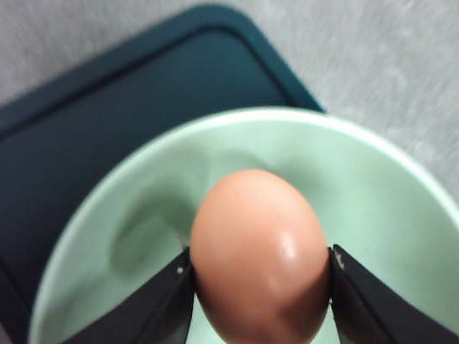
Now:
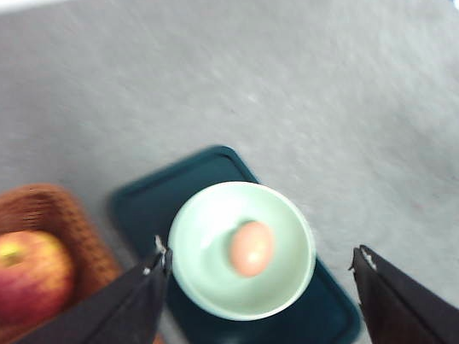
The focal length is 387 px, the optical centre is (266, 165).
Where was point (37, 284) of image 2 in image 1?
out of view
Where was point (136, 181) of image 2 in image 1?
[8, 107]
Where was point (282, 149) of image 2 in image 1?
[364, 8]
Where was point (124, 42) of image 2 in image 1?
out of view
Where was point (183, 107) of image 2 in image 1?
out of view
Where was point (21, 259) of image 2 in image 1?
out of view
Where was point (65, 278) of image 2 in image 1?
out of view
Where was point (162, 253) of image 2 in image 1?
on the gripper
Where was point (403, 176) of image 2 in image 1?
out of view
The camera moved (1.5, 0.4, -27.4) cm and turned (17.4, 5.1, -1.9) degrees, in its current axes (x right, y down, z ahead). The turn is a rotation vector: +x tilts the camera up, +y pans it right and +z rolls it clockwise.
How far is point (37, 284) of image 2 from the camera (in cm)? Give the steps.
Same point in image 1: out of view, so can't triangulate
Estimated depth ≈ 29.9 cm
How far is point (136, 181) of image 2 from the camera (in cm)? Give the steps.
Same point in image 1: (8, 107)
Lens distortion: small
Without the rotation = (8, 107) rotated by (-17.4, -5.1, 1.9) degrees = (-44, 216)
Disparity in x = -44 − 136 = -180 px
Pixels from centre = -44 − 266 = -310 px
Depth = (focal length × move right − pixels from centre × move ahead) / disparity = (387 × 1.5 − (-310) × (-27.4)) / (-180) = (580.5 − 8494) / (-180) = -7913.5 / (-180) = 44.0 cm
